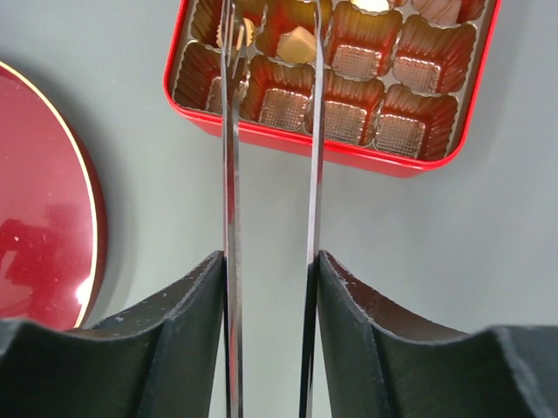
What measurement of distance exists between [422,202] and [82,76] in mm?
288

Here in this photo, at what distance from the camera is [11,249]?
280mm

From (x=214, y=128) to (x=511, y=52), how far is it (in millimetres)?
217

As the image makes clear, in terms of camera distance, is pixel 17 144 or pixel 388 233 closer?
pixel 388 233

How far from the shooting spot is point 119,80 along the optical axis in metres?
0.27

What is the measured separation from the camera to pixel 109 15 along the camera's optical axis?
0.902ft

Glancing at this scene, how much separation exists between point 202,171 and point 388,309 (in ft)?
0.68

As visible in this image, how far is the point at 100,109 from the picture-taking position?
276mm

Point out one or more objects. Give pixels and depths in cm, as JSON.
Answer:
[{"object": "box", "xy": [332, 144], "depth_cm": 19.9}, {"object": "chocolate", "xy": [298, 42], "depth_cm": 24.9}]

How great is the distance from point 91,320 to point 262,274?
147mm

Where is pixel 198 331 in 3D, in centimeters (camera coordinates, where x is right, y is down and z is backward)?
(-2.1, 3.2, -9.1)

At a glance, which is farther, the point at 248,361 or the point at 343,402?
the point at 248,361

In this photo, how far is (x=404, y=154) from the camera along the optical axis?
24.4 cm

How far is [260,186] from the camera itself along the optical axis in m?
0.26

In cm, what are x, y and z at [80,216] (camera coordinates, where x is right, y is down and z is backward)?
(-16.0, 0.4, -27.3)

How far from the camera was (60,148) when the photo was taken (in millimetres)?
276

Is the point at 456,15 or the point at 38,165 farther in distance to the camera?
the point at 38,165

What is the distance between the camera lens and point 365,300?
3.60 inches
